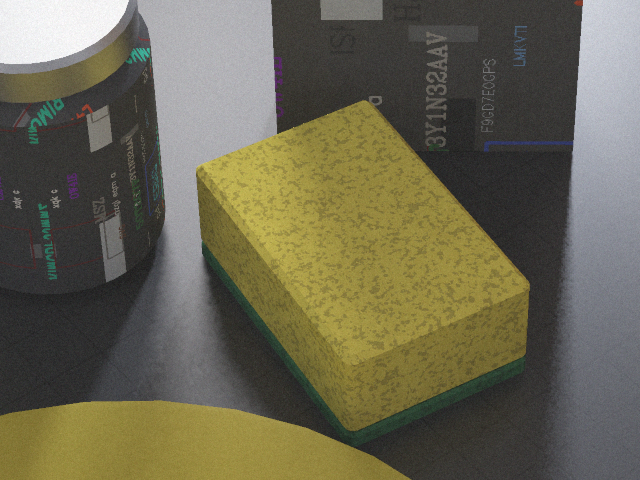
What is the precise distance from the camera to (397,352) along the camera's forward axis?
28.32 inches

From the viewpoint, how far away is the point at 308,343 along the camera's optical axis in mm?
735

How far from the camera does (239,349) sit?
2.519 feet

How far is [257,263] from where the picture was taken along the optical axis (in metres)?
0.750

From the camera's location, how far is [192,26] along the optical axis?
87.6 centimetres

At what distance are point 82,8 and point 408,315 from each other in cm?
13.0

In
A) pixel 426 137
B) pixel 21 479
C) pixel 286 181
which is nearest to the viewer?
pixel 21 479

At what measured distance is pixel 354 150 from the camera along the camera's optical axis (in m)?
0.773

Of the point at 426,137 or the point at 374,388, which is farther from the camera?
the point at 426,137

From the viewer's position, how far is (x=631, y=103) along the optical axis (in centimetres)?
84.3

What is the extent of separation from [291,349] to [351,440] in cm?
3.5

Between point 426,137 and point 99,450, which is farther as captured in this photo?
point 426,137

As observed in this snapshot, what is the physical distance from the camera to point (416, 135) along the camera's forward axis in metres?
0.822

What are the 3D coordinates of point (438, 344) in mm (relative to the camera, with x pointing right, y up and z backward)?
(34, -30, -727)

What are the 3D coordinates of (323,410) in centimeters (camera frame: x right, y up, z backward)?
(0.1, -5.0, -74.5)

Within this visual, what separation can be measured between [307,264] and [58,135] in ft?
0.268

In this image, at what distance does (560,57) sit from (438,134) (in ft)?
0.166
